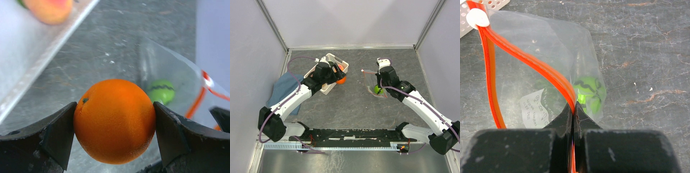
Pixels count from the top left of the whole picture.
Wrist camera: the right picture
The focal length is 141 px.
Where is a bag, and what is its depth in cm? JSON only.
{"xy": [542, 47], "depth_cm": 35.6}
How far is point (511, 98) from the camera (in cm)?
34.1
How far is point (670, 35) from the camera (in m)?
0.387
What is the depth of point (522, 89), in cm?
34.4
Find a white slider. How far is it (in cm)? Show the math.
Pixel: (478, 18)
Endpoints: (467, 22), (486, 15)
Apparent size = √((486 − 467)² + (22 − 15)²) = 20 px
Physical size ≈ 1.6 cm
Distance from the camera = focal length × physical size / apparent size = 141 × 1.6 / 20 = 11.3 cm
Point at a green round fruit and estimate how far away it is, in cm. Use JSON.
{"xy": [589, 93], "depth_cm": 35.0}
